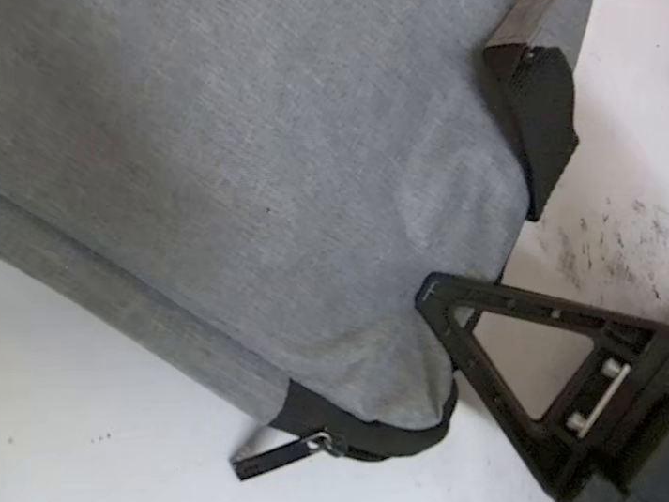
- Pick the nearer of the point at <13, 236> and the point at <151, 372>.
- the point at <13, 236>
- distance from camera to the point at <184, 288> (mm)?
- 192 millimeters
- Estimate the camera's range to the point at <339, 335>. Measure in mm.
- 230 millimeters
- Please report the distance between the lens and the point at <197, 281>. Measure in mm.
- 194 millimeters
